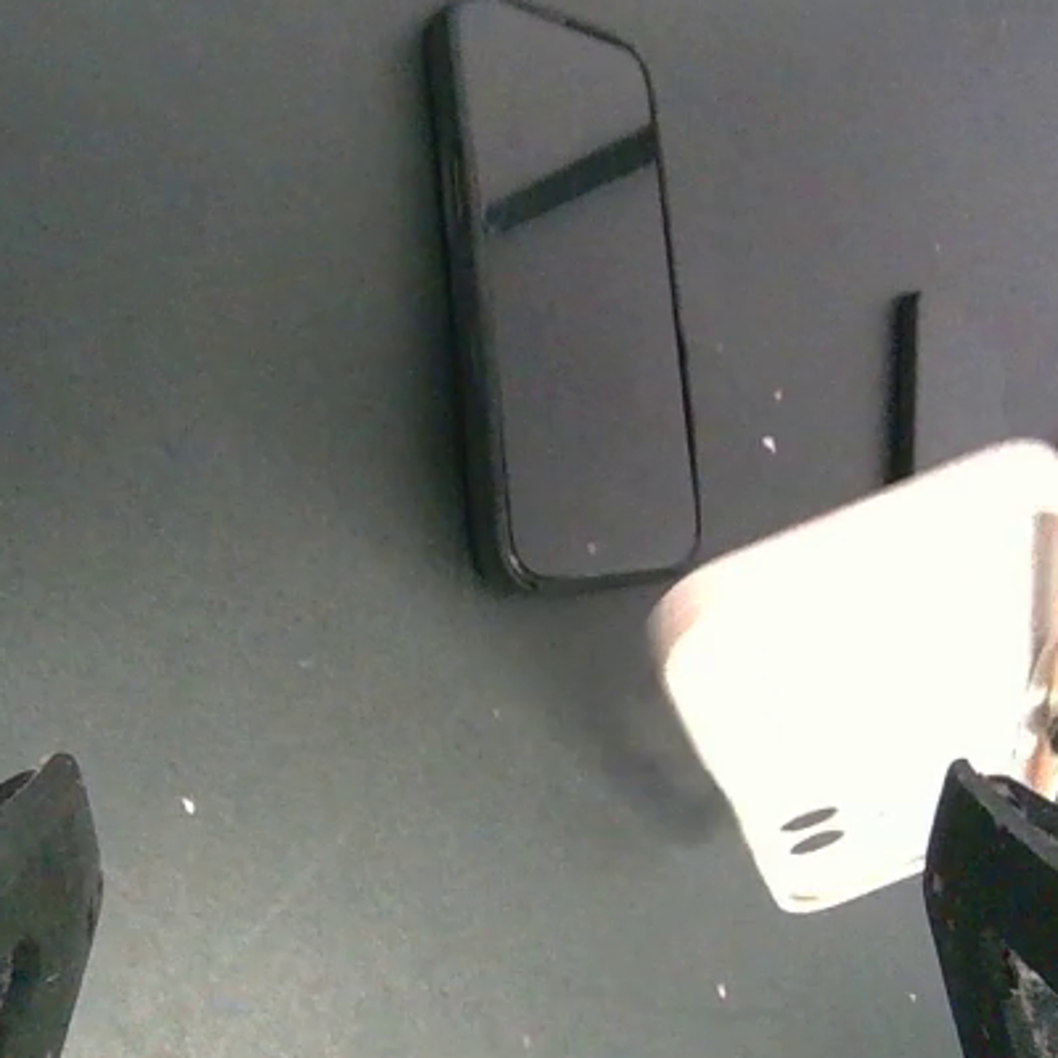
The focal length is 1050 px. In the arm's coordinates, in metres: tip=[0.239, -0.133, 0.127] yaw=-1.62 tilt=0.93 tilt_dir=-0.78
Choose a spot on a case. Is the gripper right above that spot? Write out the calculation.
Case: pixel (900, 675)
Going straight down, the gripper lands at: (70, 752)
Gap right in the image ≈ 0.145 m
Gap up in the image ≈ 0.014 m
Image right, in the arm's axes = (cos(yaw), sin(yaw)) = (cos(-1.62), sin(-1.62)) = (-0.049, -0.999)
Image up, in the arm's axes = (-sin(yaw), cos(yaw)) = (0.999, -0.049)
Move = gap right × image right + gap up × image up = 0.145 × (-0.049, -0.999) + 0.014 × (0.999, -0.049) = (0.007, -0.146) m
Goal = tip + move = (0.239, -0.133) + (0.007, -0.146) = (0.246, -0.279) m
Length of the move = √(0.007² + (-0.146)²) = 0.146 m
Lined up (within 0.02 m)? 0.146 ≥ 0.02, so no
